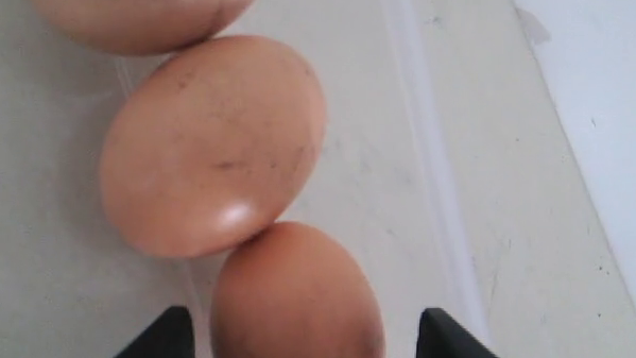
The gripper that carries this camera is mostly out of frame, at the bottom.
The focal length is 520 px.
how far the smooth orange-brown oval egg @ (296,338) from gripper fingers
1.4 cm in a straight line.

